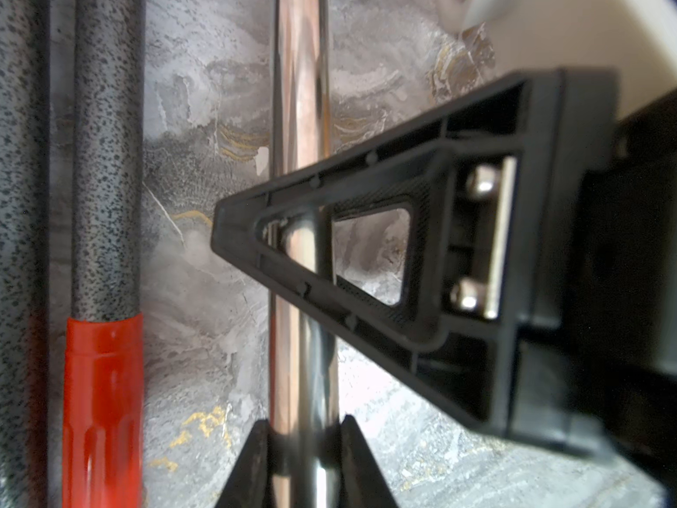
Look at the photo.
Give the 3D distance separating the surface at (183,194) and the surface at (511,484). about 9.6 inches
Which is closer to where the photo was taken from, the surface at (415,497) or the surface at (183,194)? the surface at (183,194)
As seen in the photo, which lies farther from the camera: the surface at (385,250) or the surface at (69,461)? the surface at (385,250)
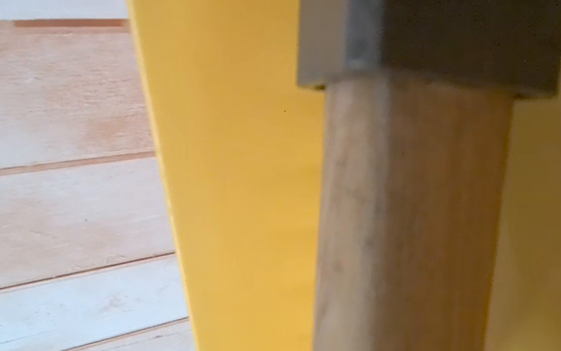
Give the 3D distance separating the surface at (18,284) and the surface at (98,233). about 2.1 inches
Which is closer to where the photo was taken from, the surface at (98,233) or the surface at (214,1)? the surface at (214,1)
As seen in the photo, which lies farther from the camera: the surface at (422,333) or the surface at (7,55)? the surface at (7,55)
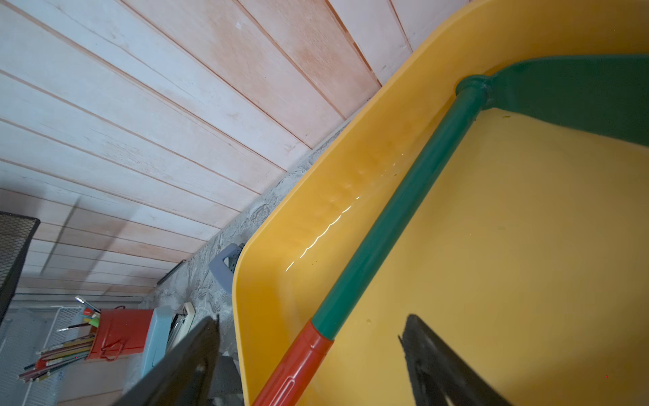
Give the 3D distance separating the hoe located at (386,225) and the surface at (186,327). about 18.0 inches
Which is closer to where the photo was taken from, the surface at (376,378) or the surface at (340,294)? the surface at (340,294)
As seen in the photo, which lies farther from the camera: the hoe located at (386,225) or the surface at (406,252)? the surface at (406,252)
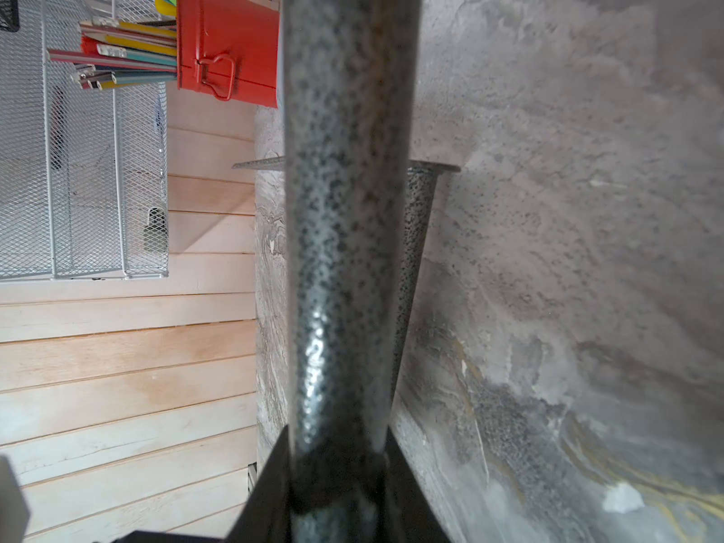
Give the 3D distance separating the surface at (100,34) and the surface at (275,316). about 12.7 inches
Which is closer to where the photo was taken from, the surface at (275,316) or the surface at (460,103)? the surface at (460,103)
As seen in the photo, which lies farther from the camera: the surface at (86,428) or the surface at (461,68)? the surface at (86,428)
